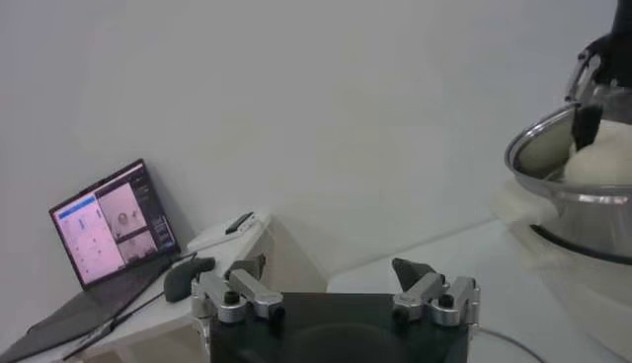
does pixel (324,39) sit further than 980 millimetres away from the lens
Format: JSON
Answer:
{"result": false}
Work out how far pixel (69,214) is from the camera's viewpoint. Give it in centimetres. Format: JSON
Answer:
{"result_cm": 87.1}
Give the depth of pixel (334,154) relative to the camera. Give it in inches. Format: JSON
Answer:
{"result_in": 27.5}
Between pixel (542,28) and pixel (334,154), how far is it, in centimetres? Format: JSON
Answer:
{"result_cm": 43.2}
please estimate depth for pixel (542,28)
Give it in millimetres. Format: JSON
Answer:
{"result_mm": 552}
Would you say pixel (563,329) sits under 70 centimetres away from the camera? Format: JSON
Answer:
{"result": true}
